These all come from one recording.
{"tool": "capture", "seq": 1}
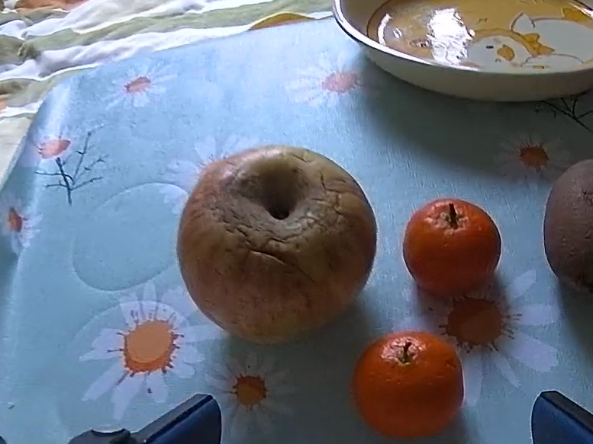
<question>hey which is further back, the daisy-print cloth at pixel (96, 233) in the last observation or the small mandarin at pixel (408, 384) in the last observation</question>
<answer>The daisy-print cloth.</answer>
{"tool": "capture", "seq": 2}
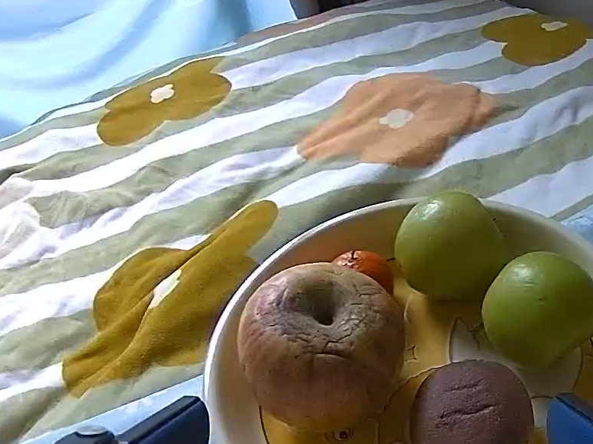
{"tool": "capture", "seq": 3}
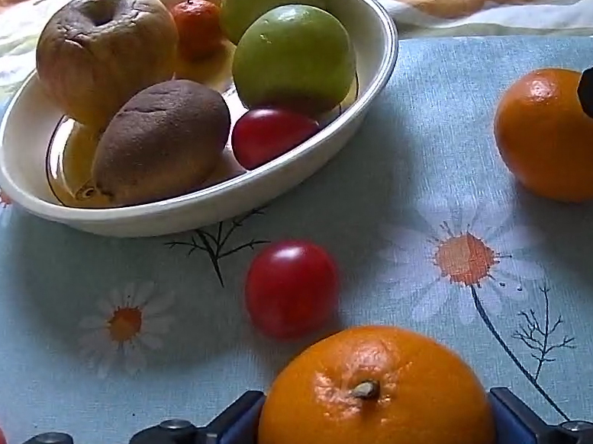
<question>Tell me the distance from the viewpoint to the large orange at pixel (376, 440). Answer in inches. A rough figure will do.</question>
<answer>Approx. 4 inches.</answer>
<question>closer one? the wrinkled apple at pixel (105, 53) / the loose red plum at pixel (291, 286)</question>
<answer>The loose red plum.</answer>
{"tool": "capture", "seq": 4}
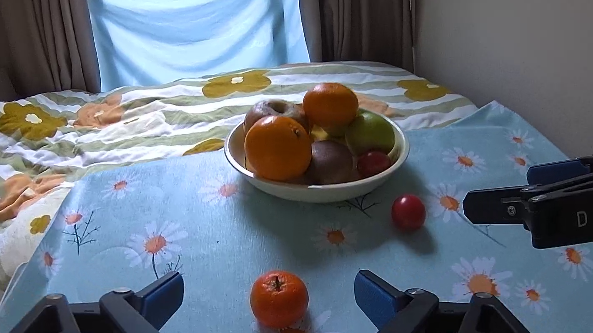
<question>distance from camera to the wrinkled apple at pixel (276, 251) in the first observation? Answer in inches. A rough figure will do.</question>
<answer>Approx. 7 inches.</answer>
